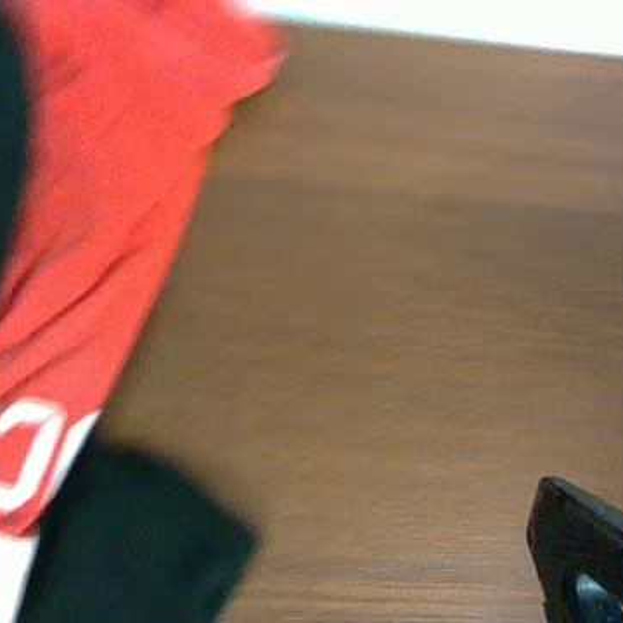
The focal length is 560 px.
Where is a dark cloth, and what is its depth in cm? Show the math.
Pixel: (144, 551)
Edge pixels: (42, 524), (230, 589)
Apparent size = sqrt((230 - 42)^2 + (589 - 524)^2) = 199 px
Real size: about 9.8 cm
Depth = focal length * real size / apparent size = 560 * 9.8 / 199 = 27.6 cm
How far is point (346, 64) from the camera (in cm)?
41.7
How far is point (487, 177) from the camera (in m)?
0.386
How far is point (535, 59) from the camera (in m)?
0.429
